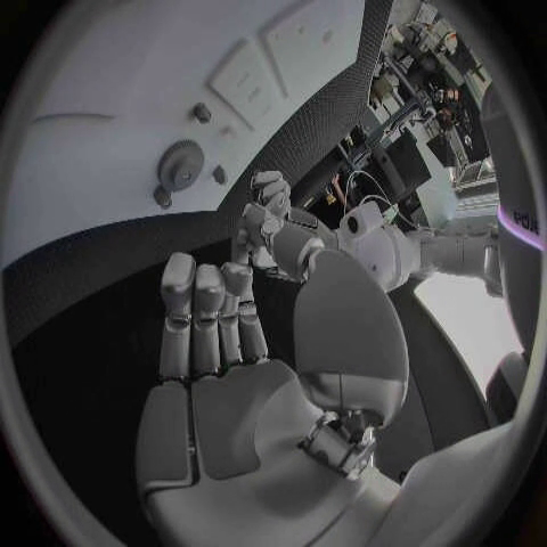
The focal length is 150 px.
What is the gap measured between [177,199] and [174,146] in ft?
0.28

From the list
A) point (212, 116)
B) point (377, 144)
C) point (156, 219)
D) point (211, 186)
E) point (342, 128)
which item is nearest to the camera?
point (212, 116)

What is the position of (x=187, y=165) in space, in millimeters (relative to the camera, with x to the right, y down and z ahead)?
(-93, -99, 145)

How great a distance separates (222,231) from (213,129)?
33.5 centimetres

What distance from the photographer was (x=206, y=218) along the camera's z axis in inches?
12.84

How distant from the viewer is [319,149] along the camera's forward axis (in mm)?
442

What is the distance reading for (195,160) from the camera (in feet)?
0.49

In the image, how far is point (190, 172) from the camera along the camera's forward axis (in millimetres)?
155

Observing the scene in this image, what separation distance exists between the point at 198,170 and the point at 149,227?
115mm

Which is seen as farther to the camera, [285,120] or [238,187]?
[238,187]

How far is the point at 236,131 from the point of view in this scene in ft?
0.58

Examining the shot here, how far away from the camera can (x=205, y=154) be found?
6.81 inches

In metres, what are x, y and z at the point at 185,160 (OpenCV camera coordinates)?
(-0.094, -0.102, 0.139)

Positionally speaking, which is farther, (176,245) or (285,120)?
(176,245)

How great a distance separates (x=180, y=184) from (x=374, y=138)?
1109 millimetres

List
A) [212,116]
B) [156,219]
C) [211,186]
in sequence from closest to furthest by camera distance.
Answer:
[212,116]
[156,219]
[211,186]

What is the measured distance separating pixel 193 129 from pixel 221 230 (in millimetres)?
338

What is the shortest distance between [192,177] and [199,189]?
68mm

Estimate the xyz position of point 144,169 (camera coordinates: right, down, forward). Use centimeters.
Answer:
(-13.3, -8.9, 11.7)

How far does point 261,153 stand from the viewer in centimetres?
26.7

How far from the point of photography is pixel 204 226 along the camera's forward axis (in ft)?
1.14

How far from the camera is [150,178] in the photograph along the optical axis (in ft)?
0.44
